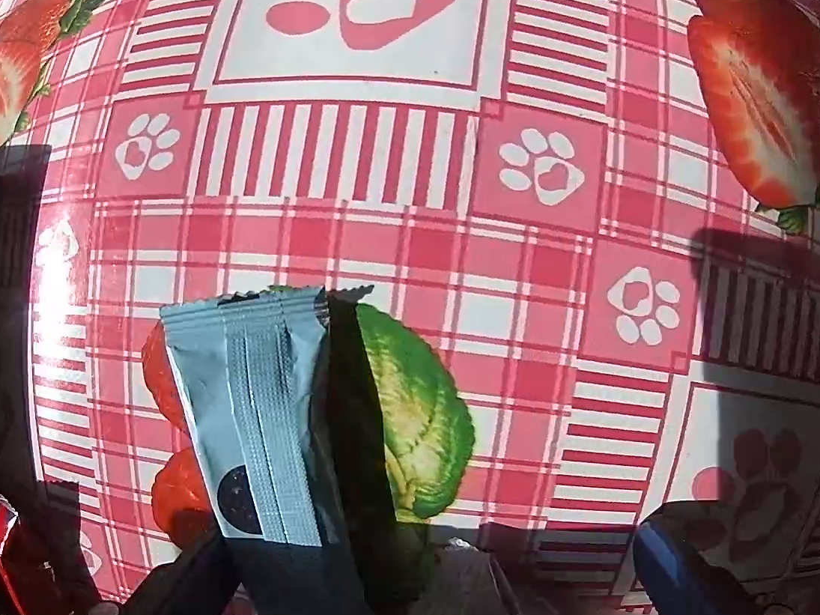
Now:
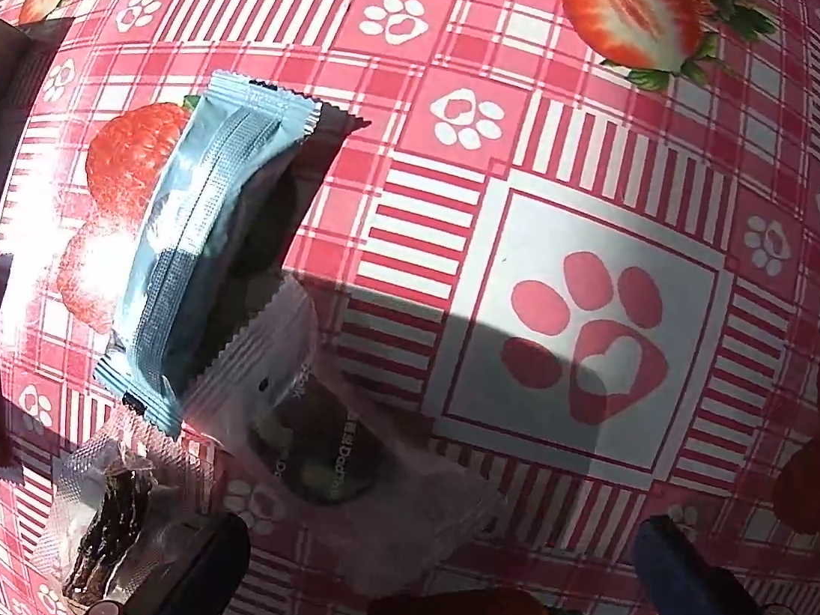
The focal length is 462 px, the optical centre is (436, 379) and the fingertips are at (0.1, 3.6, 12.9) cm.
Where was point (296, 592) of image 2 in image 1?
out of view
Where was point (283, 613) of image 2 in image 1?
out of view
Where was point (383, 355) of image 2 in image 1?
[582, 561]
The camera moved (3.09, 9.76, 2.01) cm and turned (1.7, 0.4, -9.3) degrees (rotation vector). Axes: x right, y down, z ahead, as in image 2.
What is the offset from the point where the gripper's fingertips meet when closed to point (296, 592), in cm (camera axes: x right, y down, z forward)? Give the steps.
Match in image 1: out of view, so can't triangulate
Depth ≈ 13.9 cm
Right of the camera ≈ -4.7 cm
Down from the camera ≈ 7.2 cm
From the fingertips = (right, down, depth) - fingertips = (-4.7, 7.2, 13.9) - (0.1, 3.6, 12.9) = (-4.8, 3.6, 1.0) cm
Between the fingers? no
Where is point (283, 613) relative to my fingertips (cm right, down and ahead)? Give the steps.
Match in image 1: out of view, so can't triangulate
Depth ≈ 14.1 cm
Right of the camera ≈ -5.4 cm
Down from the camera ≈ 8.2 cm
From the fingertips = (right, down, depth) - fingertips = (-5.4, 8.2, 14.1) - (0.1, 3.6, 12.9) = (-5.5, 4.6, 1.2) cm
Between the fingers? no
